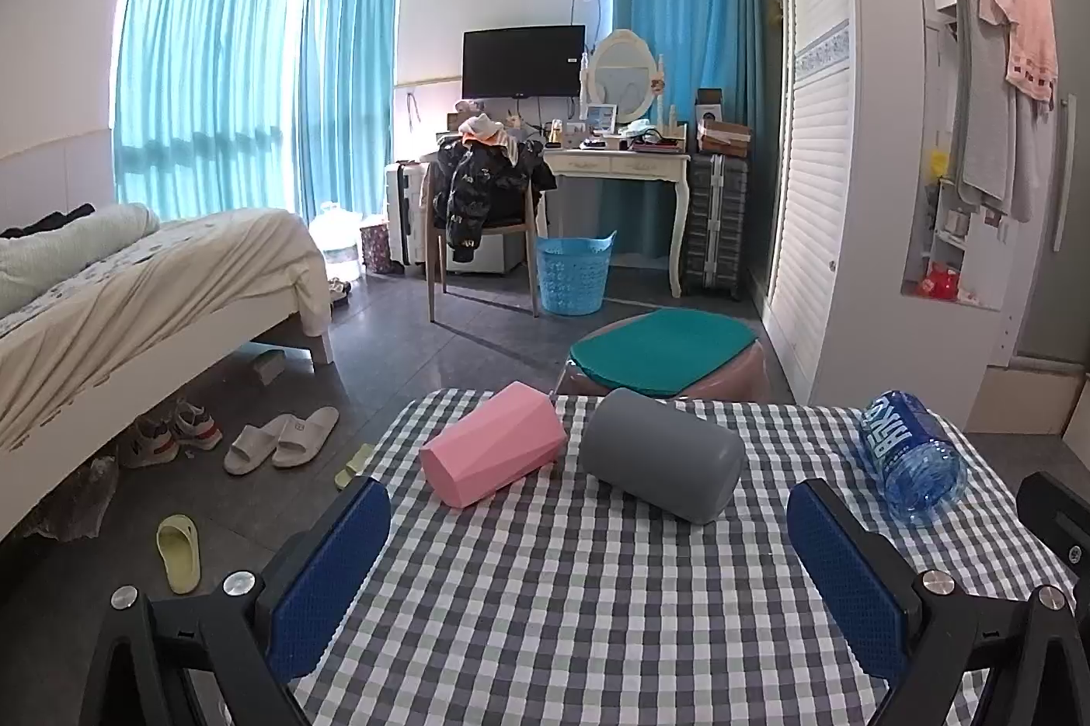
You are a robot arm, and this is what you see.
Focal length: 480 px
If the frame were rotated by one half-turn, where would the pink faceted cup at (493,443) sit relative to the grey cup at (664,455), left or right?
right
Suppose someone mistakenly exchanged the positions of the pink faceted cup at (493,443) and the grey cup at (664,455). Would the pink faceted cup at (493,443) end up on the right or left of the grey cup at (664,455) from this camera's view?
right
